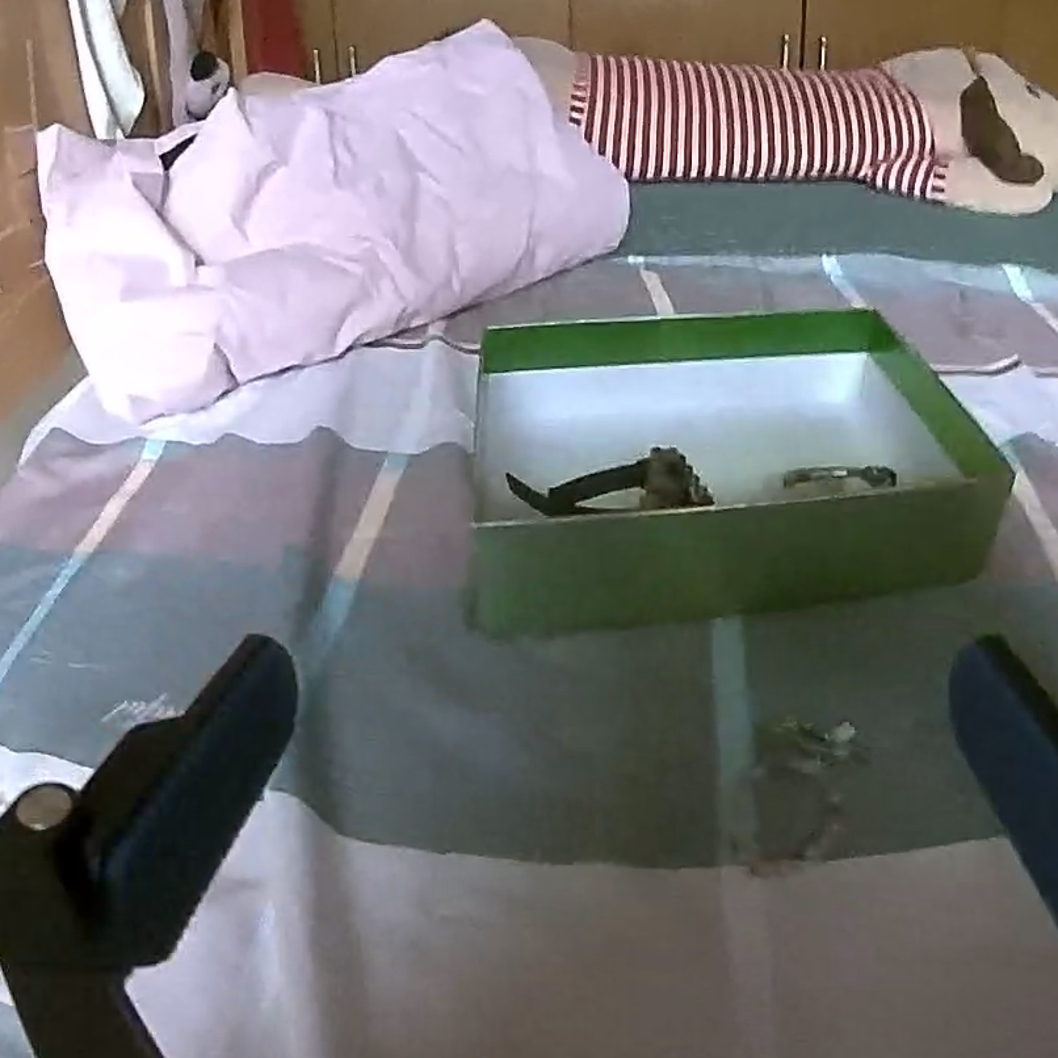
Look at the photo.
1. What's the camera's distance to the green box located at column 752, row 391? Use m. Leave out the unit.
0.557
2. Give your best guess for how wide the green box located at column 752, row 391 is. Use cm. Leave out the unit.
30.1
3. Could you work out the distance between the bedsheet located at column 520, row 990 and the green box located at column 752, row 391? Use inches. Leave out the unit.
16.2
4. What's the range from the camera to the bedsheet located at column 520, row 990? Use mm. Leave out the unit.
232
